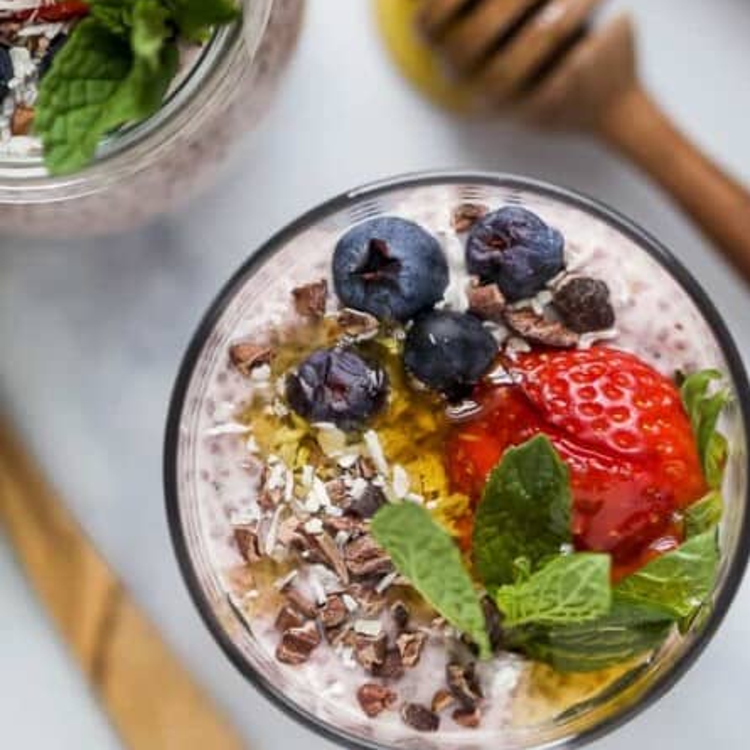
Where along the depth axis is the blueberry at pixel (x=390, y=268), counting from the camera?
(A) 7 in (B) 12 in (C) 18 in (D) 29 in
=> B
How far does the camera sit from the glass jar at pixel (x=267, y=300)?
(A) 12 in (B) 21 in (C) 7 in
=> A
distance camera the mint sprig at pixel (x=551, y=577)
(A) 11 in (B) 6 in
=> A
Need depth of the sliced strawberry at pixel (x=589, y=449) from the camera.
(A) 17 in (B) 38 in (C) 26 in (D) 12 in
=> D
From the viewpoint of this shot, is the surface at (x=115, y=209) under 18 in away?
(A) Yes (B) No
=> A
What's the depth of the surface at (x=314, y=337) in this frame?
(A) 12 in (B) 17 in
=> A
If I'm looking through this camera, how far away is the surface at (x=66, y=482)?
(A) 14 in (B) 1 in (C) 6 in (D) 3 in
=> A
